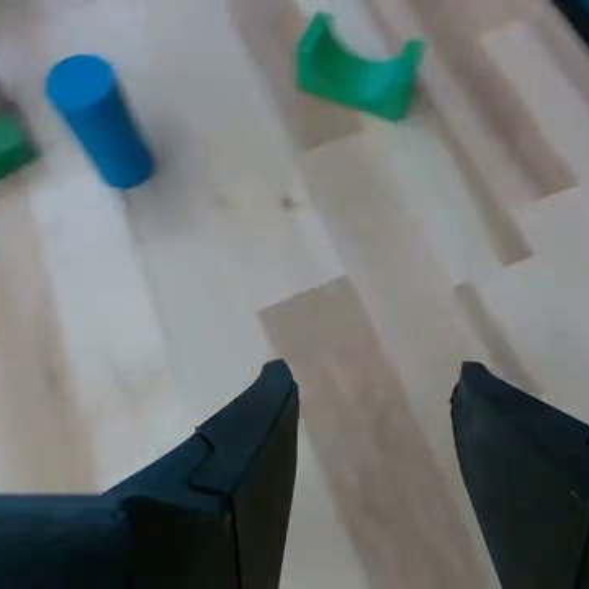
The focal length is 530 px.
To help someone find the blue cylinder located at (x=84, y=92), should I tell them to look right of the green arch block located at (x=357, y=82) in the image?
=> No
Turning the picture a quarter turn counterclockwise, is the blue cylinder located at (x=84, y=92) then above or below the green arch block located at (x=357, y=82)?
=> Below
